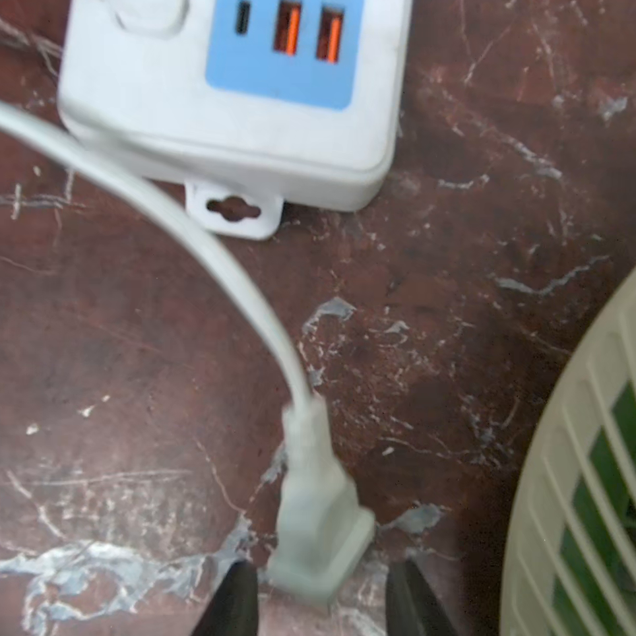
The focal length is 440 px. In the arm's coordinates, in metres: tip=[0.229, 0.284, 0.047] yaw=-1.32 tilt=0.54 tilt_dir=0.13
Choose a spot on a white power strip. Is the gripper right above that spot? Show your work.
White power strip: pixel (237, 45)
Where the gripper would land: (315, 523)
Gap right in the image ≈ -0.021 m
Gap up in the image ≈ 0.113 m
Image right, in the arm's axes = (cos(yaw), sin(yaw)) = (cos(-1.32), sin(-1.32)) = (0.248, -0.969)
Image up, in the arm's axes = (-sin(yaw), cos(yaw)) = (0.969, 0.248)
Move = gap right × image right + gap up × image up = -0.021 × (0.248, -0.969) + 0.113 × (0.969, 0.248) = (0.104, 0.048) m
Target = tip + move = (0.229, 0.284) + (0.104, 0.048) = (0.333, 0.332) m
Length of the move = √(0.104² + 0.048²) = 0.115 m
Lined up (within 0.02 m)? 0.115 ≥ 0.02, so no
